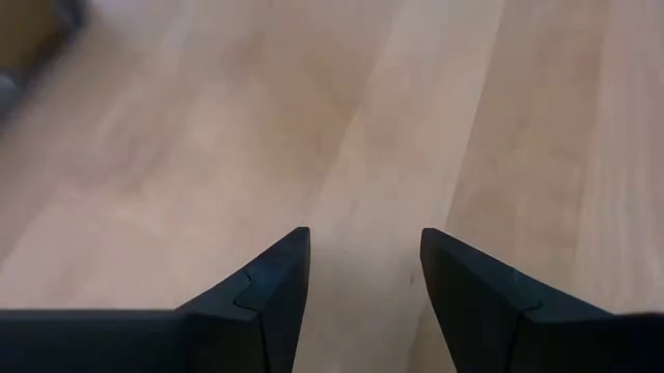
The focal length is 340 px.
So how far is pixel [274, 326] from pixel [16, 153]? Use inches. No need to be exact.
approximately 5 in
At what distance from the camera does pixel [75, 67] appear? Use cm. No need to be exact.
approximately 14 cm
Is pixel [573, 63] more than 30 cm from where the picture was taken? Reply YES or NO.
NO
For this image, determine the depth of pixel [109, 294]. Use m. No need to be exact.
approximately 0.11 m
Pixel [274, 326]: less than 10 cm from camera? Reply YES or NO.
YES
